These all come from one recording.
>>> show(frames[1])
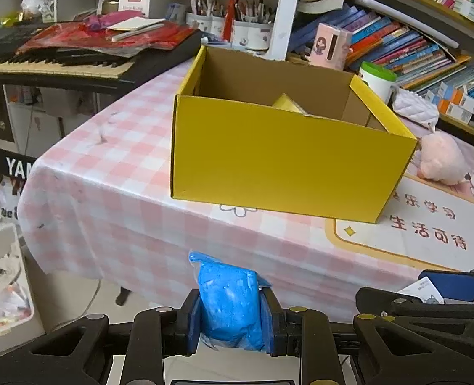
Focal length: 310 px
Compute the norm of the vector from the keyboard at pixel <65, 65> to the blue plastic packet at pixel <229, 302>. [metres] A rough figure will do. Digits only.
0.72
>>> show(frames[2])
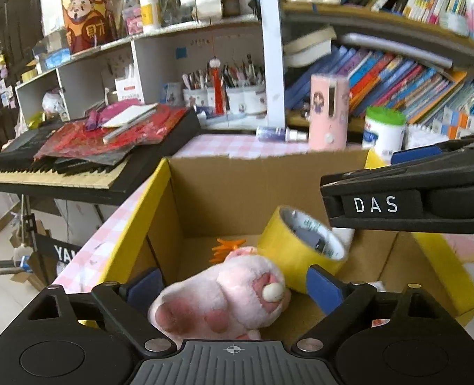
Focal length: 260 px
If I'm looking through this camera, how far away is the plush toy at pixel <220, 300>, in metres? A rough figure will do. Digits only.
0.15
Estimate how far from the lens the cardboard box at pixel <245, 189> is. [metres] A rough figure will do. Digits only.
0.30
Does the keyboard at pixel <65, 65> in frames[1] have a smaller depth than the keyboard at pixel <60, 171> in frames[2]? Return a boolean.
false
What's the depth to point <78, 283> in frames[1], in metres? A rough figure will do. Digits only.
1.02
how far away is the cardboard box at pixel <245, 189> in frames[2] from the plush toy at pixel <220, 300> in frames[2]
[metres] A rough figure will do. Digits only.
0.16
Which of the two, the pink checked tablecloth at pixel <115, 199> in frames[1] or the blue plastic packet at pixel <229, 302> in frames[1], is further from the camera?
pink checked tablecloth
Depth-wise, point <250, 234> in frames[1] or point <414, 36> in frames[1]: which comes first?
point <250, 234> in frames[1]
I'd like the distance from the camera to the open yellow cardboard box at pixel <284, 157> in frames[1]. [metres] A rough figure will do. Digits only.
0.29
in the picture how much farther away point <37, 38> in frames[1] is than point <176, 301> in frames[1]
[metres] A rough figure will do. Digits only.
0.27
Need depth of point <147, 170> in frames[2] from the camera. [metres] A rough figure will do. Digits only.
0.50
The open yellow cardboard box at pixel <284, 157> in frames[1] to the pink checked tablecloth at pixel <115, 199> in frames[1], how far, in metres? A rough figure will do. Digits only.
0.19
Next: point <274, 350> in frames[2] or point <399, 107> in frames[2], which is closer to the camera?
point <274, 350> in frames[2]
